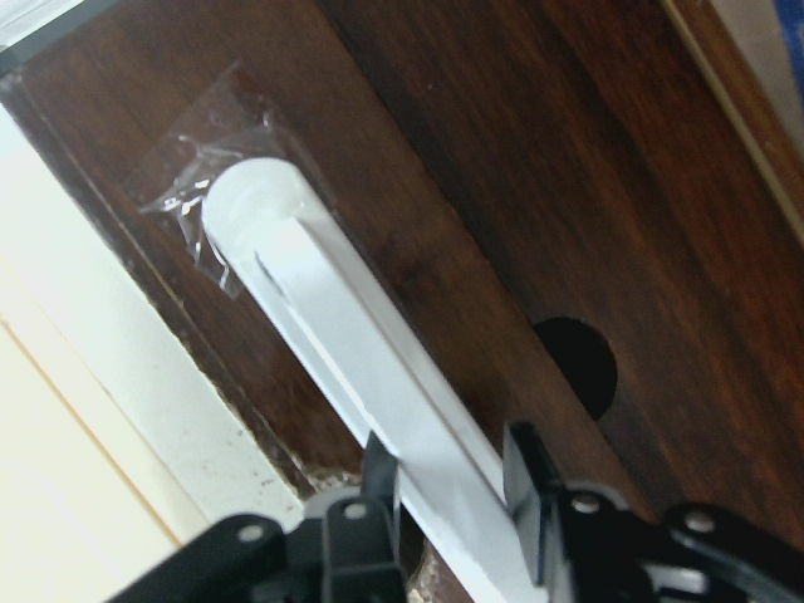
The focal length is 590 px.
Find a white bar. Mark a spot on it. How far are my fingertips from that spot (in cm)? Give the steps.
Where the fingertips would meet: pixel (454, 441), depth ≈ 15.9 cm
White bar: pixel (274, 231), depth ≈ 14.6 cm
Forward = object depth - fingertip depth = 14.6 - 15.9 = -1.3 cm
Right of the fingertips ≈ -4.6 cm
Down from the fingertips ≈ -5.5 cm
Total distance = √(forward² + right² + down²) = √((-1.3)² + (-4.6)² + (-5.5)²) = 7.3 cm
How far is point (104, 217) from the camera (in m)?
0.178
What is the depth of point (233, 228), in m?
0.153
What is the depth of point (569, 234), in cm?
19.6
